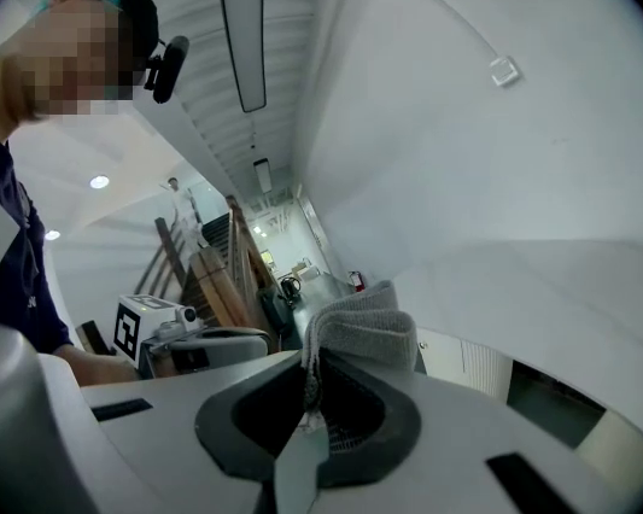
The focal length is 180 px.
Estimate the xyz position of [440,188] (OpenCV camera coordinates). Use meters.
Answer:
(0.613, -0.348, 0.809)

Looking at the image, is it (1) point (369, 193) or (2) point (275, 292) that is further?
(2) point (275, 292)

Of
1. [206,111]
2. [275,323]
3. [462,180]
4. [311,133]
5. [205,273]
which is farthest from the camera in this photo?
[275,323]

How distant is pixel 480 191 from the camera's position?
61.1 cm

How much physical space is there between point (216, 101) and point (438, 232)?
2.080 m

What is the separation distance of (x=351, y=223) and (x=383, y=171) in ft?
3.102

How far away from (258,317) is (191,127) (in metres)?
2.058

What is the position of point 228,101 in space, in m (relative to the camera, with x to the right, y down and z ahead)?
(-0.860, -1.460, 1.277)

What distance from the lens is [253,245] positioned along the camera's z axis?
10.134 feet

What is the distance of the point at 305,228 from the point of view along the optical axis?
4.486 m

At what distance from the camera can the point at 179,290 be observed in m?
2.548

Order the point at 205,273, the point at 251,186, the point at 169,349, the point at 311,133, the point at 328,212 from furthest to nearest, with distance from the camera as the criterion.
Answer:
1. the point at 251,186
2. the point at 328,212
3. the point at 311,133
4. the point at 205,273
5. the point at 169,349

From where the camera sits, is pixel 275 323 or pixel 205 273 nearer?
pixel 205 273

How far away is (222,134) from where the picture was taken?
1.683m

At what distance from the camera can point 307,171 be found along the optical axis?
2680mm

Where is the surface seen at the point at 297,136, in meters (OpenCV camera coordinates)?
(-0.335, -1.714, 2.302)

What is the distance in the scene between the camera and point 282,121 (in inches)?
76.75

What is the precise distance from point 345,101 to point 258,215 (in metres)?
3.837

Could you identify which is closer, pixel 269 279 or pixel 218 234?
pixel 269 279

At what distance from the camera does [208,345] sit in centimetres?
15.3

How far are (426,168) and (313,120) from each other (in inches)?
56.00

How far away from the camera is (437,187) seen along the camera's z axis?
0.828 meters

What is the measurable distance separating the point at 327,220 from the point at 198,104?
2.254 m
